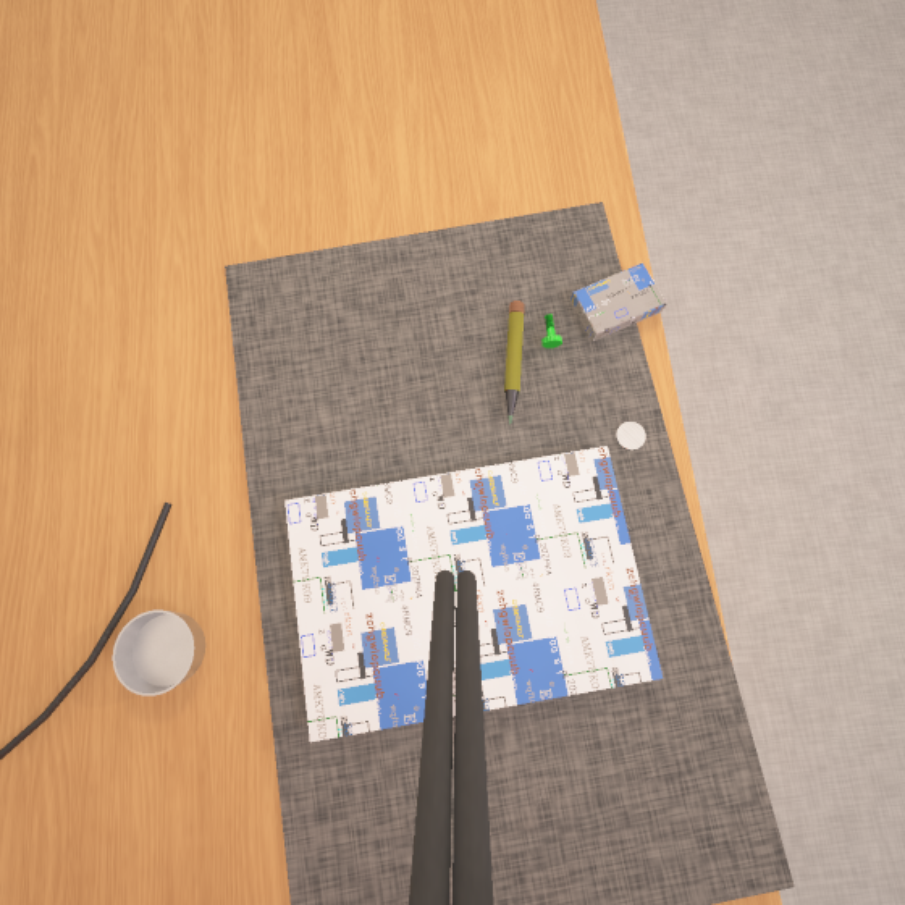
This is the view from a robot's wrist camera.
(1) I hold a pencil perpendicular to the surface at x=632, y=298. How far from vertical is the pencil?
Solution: About 0 degrees
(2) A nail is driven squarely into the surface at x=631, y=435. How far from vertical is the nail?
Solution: About 0 degrees
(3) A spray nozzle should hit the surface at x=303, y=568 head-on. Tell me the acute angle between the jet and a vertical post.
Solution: About 0 degrees
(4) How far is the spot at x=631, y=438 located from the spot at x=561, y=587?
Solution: About 12 centimetres
